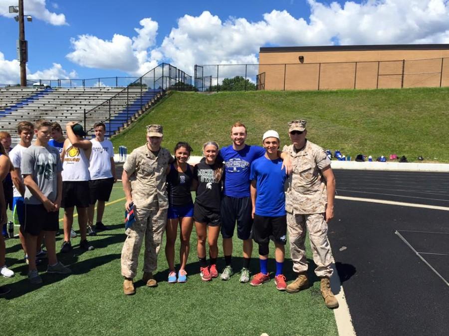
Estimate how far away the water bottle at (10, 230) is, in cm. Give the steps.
Opposite edges: (10, 221), (10, 238)
Actual size: about 29.1 cm
Size in pixels = 238 - 221 = 17 px
Focal length: about 310 px
Distance = focal length * actual size / size in pixels = 310 * 29.1 / 17 = 530.6 cm
